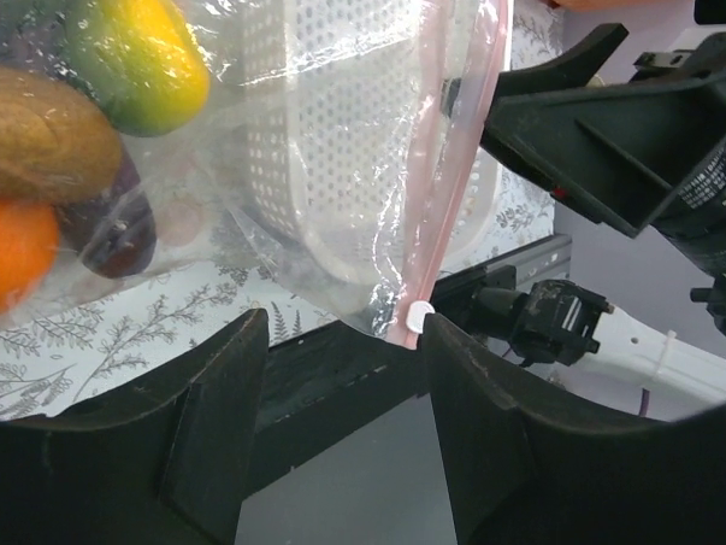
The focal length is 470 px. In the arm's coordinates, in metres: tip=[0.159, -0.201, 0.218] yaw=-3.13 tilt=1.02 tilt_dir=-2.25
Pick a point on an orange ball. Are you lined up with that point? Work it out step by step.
Orange ball: at (16, 236)
Going straight down, the gripper lands at: (144, 265)
Error right in the image ≈ -0.062 m
Error up in the image ≈ 0.023 m
Image right, in the arm's axes = (cos(yaw), sin(yaw)) = (cos(-3.13), sin(-3.13)) = (-1.000, -0.012)
Image up, in the arm's axes = (-sin(yaw), cos(yaw)) = (0.012, -1.000)
Move = error right * image right + error up * image up = -0.062 * (-1.000, -0.012) + 0.023 * (0.012, -1.000) = (0.062, -0.022) m
Target = tip + move = (0.159, -0.201) + (0.062, -0.022) = (0.221, -0.223) m
Distance to move = sqrt(0.062^2 + (-0.022)^2) = 0.066 m
Lined up (within 0.02 m)? 0.066 >= 0.02, so no
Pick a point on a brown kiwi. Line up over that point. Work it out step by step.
Brown kiwi: at (46, 146)
Going straight down, the gripper lands at: (144, 265)
Error right in the image ≈ -0.053 m
Error up in the image ≈ 0.057 m
Image right, in the arm's axes = (cos(yaw), sin(yaw)) = (cos(-3.13), sin(-3.13)) = (-1.000, -0.012)
Image up, in the arm's axes = (-sin(yaw), cos(yaw)) = (0.012, -1.000)
Move = error right * image right + error up * image up = -0.053 * (-1.000, -0.012) + 0.057 * (0.012, -1.000) = (0.054, -0.056) m
Target = tip + move = (0.159, -0.201) + (0.054, -0.056) = (0.213, -0.257) m
Distance to move = sqrt(0.054^2 + (-0.056)^2) = 0.078 m
Lined up to begin with (within 0.02 m)? 0.078 >= 0.02, so no
